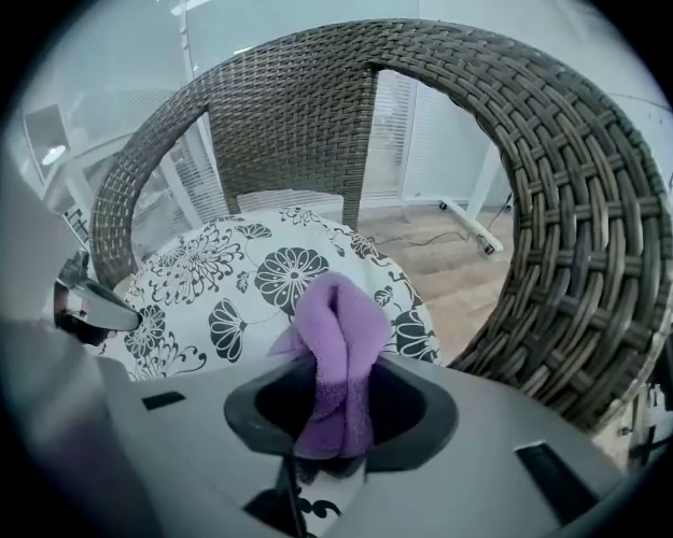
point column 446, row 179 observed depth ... 954 mm
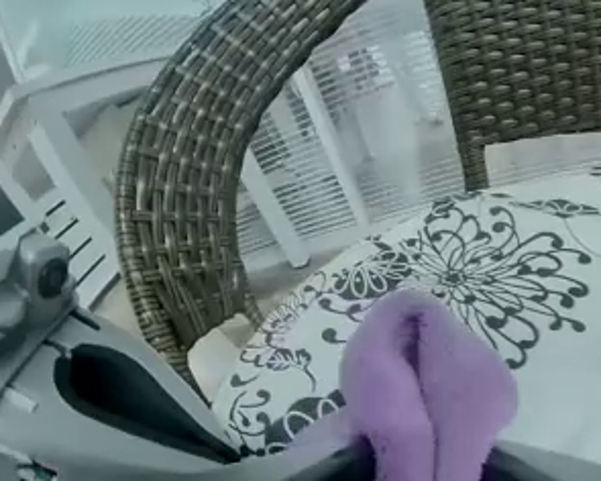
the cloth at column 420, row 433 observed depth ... 75 mm
